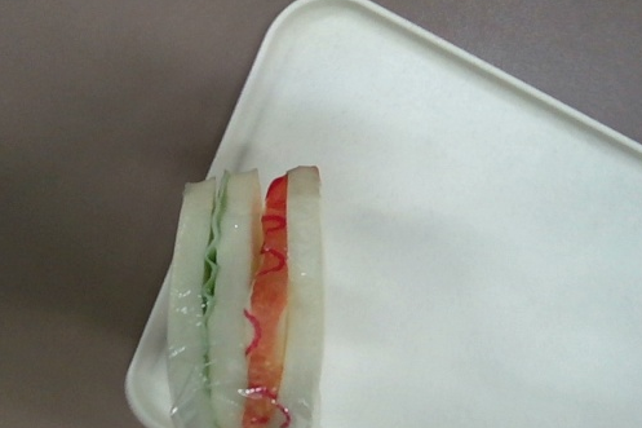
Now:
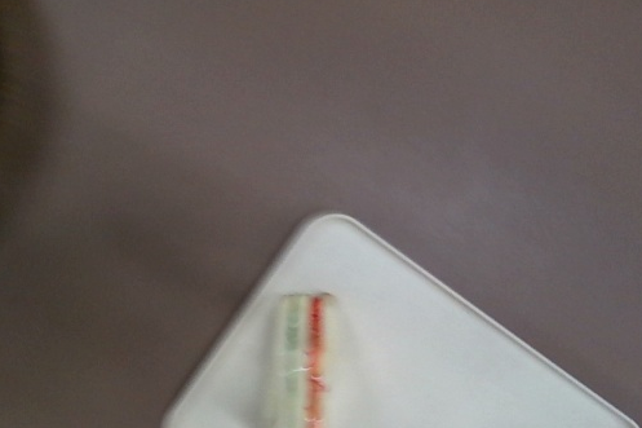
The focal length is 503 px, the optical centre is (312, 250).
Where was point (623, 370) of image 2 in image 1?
out of view
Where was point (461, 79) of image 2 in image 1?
out of view
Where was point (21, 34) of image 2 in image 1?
out of view
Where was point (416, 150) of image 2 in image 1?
out of view
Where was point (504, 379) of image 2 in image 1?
out of view
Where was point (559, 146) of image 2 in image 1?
out of view
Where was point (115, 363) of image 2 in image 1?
[37, 309]
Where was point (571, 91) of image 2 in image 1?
out of view
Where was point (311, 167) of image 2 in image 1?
out of view
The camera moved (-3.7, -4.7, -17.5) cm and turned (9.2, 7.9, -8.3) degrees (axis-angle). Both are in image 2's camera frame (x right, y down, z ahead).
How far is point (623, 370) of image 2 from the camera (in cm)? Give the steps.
Same point in image 1: out of view, so can't triangulate
Estimated depth ≈ 44.4 cm
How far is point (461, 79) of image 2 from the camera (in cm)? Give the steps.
Same point in image 1: out of view, so can't triangulate
Estimated depth ≈ 41.3 cm
